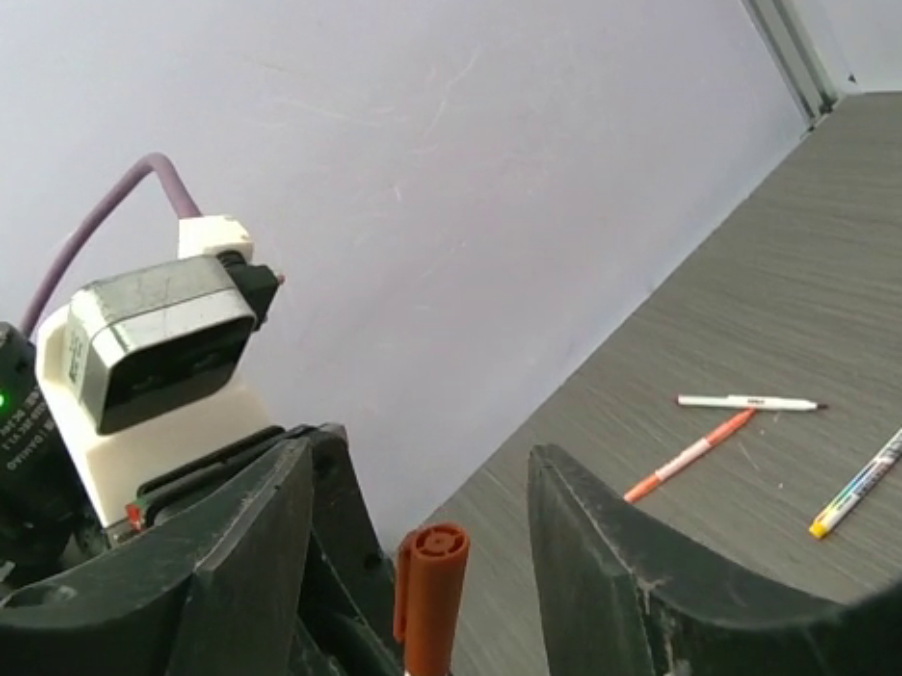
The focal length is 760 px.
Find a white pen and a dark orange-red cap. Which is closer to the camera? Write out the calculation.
White pen: at (771, 405), depth ≈ 59.2 cm
Dark orange-red cap: at (432, 555), depth ≈ 15.6 cm
Depths: 15.6 < 59.2
Closer to the camera: dark orange-red cap
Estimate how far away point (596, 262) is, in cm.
84.9
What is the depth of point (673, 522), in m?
0.585
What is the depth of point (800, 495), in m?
0.528
